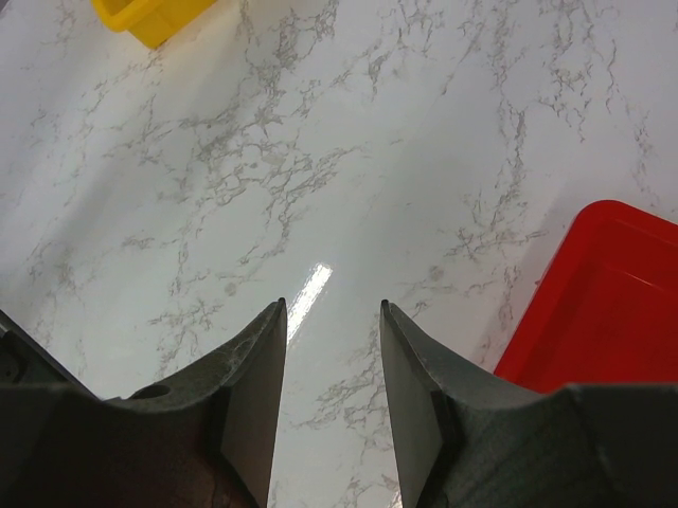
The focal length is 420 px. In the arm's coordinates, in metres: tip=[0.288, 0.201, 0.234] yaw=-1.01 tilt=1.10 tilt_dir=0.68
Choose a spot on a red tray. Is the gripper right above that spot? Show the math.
Red tray: pixel (599, 323)
Going straight down, the gripper lands at: (392, 331)
Offset right in the image ~ 0.162 m
Offset up in the image ~ 0.004 m
Image right, in the arm's axes = (cos(yaw), sin(yaw)) = (cos(-1.01), sin(-1.01)) = (0.532, -0.847)
Image up, in the arm's axes = (-sin(yaw), cos(yaw)) = (0.847, 0.532)
Move = offset right * image right + offset up * image up = 0.162 * (0.532, -0.847) + 0.004 * (0.847, 0.532) = (0.090, -0.135) m
Goal = tip + move = (0.288, 0.201) + (0.090, -0.135) = (0.378, 0.066) m
Length of the move = sqrt(0.090**2 + (-0.135)**2) = 0.162 m
Lined up (within 0.02 m)? 0.162 >= 0.02, so no
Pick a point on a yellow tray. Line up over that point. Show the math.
Yellow tray: pixel (152, 20)
Going straight down, the gripper lands at: (392, 331)
Offset right in the image ~ -0.240 m
Offset up in the image ~ 0.329 m
Image right, in the arm's axes = (cos(yaw), sin(yaw)) = (cos(-1.01), sin(-1.01)) = (0.532, -0.847)
Image up, in the arm's axes = (-sin(yaw), cos(yaw)) = (0.847, 0.532)
Move = offset right * image right + offset up * image up = -0.240 * (0.532, -0.847) + 0.329 * (0.847, 0.532) = (0.151, 0.378) m
Goal = tip + move = (0.288, 0.201) + (0.151, 0.378) = (0.439, 0.579) m
Length of the move = sqrt(0.151**2 + 0.378**2) = 0.407 m
Lined up already (within 0.02 m)? 0.407 >= 0.02, so no
